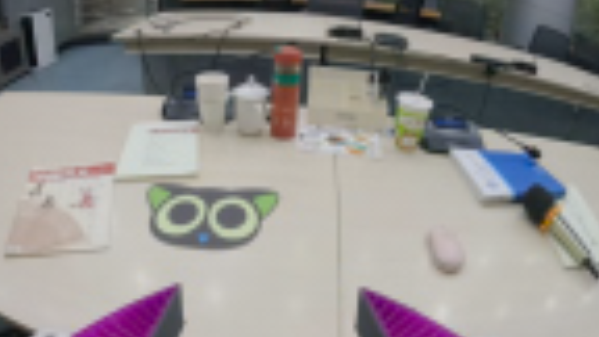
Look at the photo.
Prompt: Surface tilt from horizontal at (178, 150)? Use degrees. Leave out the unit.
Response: 1

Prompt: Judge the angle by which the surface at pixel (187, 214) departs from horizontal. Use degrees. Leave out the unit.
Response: 1

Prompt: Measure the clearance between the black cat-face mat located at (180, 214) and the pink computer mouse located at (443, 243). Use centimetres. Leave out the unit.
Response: 28.3

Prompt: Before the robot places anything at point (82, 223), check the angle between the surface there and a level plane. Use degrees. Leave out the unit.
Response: 0

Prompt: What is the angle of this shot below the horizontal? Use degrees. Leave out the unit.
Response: 33

